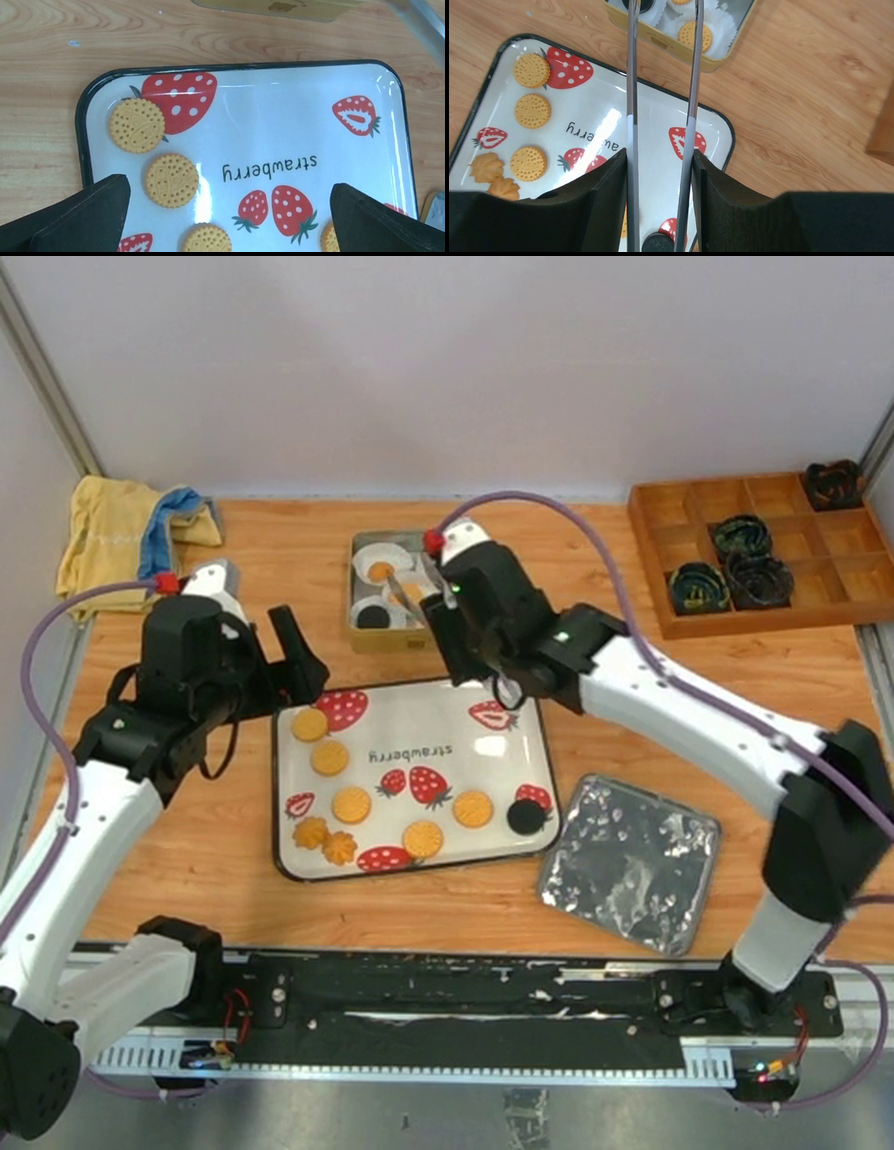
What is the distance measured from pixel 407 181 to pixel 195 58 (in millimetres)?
285

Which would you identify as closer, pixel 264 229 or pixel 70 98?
pixel 70 98

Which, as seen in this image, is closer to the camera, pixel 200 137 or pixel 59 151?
pixel 59 151

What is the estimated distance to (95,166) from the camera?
0.30 metres

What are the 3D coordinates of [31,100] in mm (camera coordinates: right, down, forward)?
(-155, -20, 298)

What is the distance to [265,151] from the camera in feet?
1.20

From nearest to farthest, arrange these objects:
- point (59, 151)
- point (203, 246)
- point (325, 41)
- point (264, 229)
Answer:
1. point (59, 151)
2. point (203, 246)
3. point (264, 229)
4. point (325, 41)

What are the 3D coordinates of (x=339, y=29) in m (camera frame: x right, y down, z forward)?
(0.133, -0.110, 0.414)

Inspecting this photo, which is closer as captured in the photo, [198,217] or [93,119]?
[93,119]

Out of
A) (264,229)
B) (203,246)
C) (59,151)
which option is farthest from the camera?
(264,229)

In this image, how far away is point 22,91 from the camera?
29.6 centimetres

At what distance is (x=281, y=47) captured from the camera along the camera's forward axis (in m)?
0.39

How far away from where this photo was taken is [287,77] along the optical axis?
0.38 metres

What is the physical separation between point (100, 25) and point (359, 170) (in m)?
0.31

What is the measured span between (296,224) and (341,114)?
0.13m

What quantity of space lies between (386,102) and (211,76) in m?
0.22

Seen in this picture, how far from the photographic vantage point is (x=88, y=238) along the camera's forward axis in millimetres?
108

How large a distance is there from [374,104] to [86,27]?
12.48 inches

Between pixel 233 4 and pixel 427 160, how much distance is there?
0.31 meters

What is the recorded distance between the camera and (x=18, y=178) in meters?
0.29

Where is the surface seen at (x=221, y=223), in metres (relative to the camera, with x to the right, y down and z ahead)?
(-0.001, 0.093, 0.341)

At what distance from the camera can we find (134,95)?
31.9 cm

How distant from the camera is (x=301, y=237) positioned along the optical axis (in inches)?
14.57
